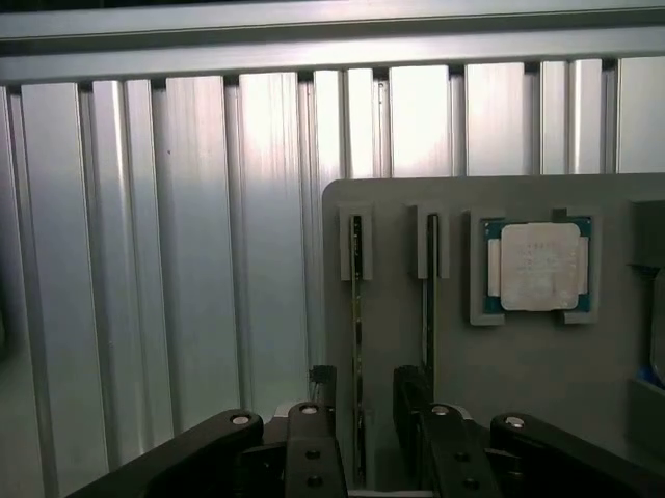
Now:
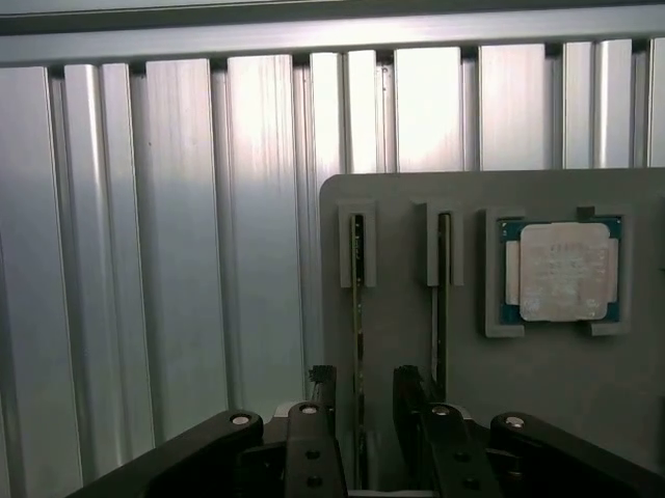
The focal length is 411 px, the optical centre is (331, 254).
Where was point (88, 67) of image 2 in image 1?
[114, 83]
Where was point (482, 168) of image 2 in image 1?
[468, 174]
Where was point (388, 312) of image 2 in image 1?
[383, 303]
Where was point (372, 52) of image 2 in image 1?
[369, 69]
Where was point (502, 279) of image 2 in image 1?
[485, 273]
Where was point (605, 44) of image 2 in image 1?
[578, 62]
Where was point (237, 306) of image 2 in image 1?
[248, 298]
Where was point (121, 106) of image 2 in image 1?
[142, 118]
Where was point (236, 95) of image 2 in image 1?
[246, 109]
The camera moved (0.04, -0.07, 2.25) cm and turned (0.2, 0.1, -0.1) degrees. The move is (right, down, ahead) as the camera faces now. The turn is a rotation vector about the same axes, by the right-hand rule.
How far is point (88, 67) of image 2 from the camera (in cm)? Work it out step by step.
Match in image 1: (114, 83)
Lens distortion: small
With the camera's turn undone = (114, 83) rotated by (-0.2, -0.1, 0.1) degrees = (114, 84)
Shift in x = 114 - 88 = 26 px
Pixels from centre = 114 - 331 = -217 px
Depth = (focal length * move right - pixels from centre * move ahead) / shift = (411 * 0.04 - (-217) * 2.25) / 26 = (16.44 - (-488.25)) / 26 = 504.69 / 26 = 19.4 cm
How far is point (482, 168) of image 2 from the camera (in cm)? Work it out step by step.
Match in image 1: (468, 174)
Lens distortion: small
With the camera's turn undone = (468, 174) rotated by (-0.2, -0.1, 0.1) degrees = (467, 176)
Shift in x = 467 - 482 = -15 px
Pixels from centre = 467 - 331 = 136 px
Depth = (focal length * move right - pixels from centre * move ahead) / shift = (411 * 0.04 - 136 * 2.25) / (-15) = (16.44 - 306) / (-15) = -289.56 / (-15) = 19.3 cm
